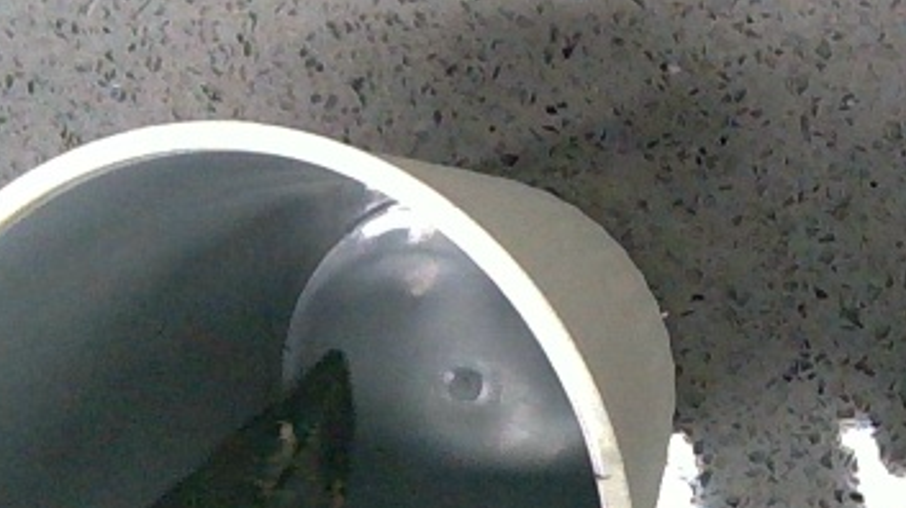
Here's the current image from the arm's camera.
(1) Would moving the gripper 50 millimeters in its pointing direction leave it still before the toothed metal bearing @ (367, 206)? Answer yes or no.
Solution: not in frame
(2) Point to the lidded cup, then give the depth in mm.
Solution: can't see any lidded cup
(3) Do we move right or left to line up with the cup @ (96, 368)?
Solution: left
